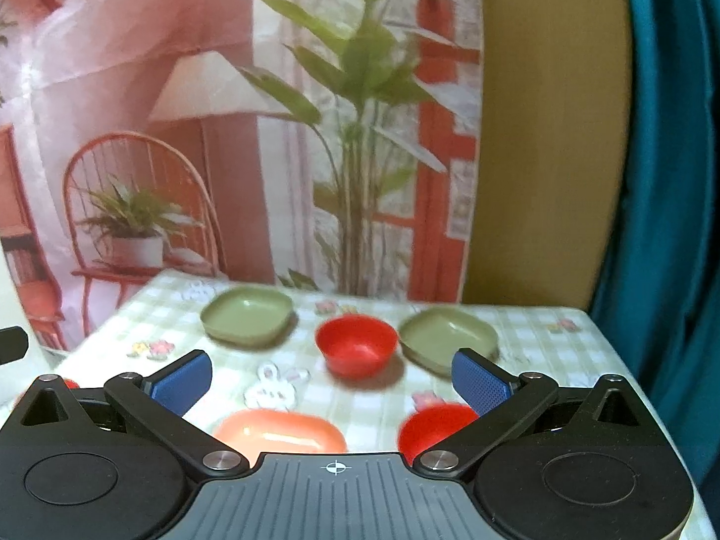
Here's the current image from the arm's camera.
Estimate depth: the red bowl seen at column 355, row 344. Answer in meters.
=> 0.588 m
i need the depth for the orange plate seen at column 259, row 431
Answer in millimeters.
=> 441 mm
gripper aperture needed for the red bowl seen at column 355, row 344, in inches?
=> 4.6 in
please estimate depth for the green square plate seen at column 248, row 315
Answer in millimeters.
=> 684 mm
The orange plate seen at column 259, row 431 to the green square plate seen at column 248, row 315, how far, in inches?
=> 10.9 in
